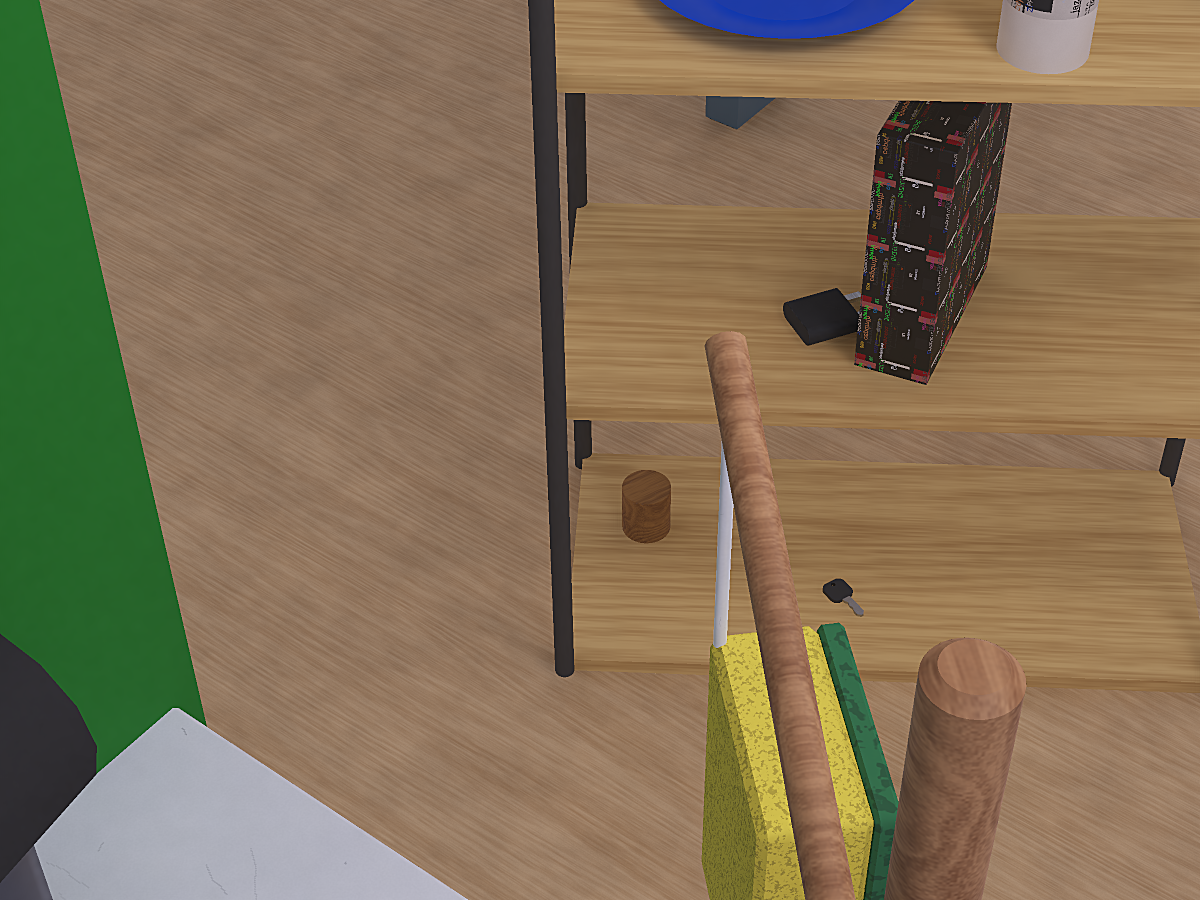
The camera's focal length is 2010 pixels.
Please report how much more distance separates the camera from the surface at (511, 181) than from the sponge at (754, 781).
Options: 4 feet | 6 feet | 2 feet | 10 feet
6 feet
What's the range from the camera to the surface at (756, 161)?
Options: 7 feet | 13 feet
7 feet
Pick the nearer of the surface at (971, 881) and the surface at (310, 182).
Options: the surface at (310, 182) | the surface at (971, 881)
the surface at (971, 881)
